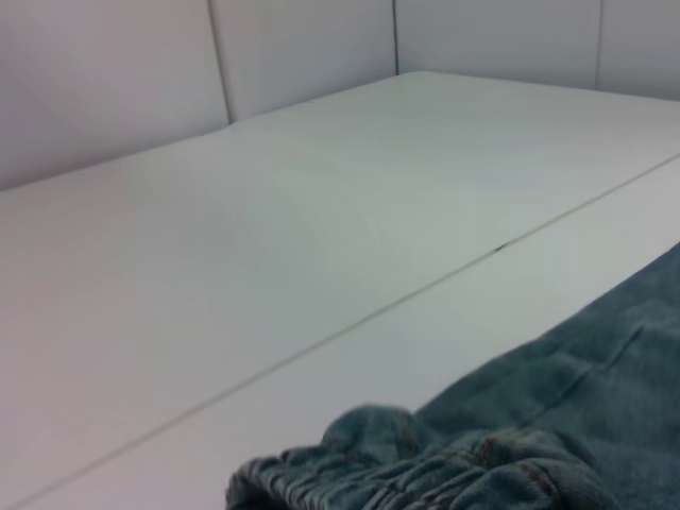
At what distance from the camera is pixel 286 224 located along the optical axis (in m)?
0.638

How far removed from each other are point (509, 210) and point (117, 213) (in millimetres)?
420

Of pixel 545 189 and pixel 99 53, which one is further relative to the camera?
pixel 99 53

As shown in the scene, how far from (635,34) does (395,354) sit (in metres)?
0.733

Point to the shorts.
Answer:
[499,447]

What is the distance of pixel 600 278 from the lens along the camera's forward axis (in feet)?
1.578

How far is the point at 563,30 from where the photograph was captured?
998 mm

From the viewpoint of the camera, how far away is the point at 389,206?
650 millimetres

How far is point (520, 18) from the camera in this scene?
1.045 metres

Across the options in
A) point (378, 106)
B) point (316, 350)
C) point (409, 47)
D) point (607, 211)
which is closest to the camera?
point (316, 350)

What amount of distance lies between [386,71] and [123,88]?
0.519 m

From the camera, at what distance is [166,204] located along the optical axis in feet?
2.391

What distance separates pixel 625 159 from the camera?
0.695 metres

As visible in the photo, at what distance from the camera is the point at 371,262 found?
544 mm

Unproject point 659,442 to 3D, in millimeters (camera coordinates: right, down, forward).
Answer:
(152, 86, 304)

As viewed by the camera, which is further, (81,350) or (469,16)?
(469,16)

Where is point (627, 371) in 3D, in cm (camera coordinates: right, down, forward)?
(15.8, 6.1, 35.0)

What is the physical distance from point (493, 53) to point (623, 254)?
0.687 meters
